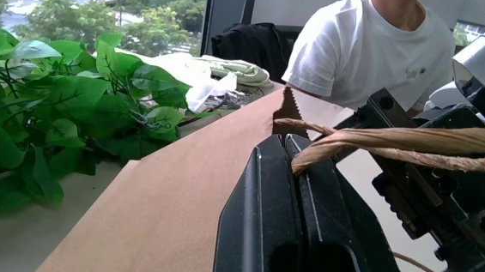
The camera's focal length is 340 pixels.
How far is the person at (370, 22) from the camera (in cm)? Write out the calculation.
Physical size: about 36.7 cm
Edges: (308, 20), (447, 26)
Size in pixels = sqrt((447 - 308)^2 + (26 - 20)^2) = 139 px
Distance = focal length * physical size / size in pixels = 340 * 36.7 / 139 = 89.8 cm
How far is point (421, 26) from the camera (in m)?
0.857
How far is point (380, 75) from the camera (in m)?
0.860
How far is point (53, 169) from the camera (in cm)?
32.0
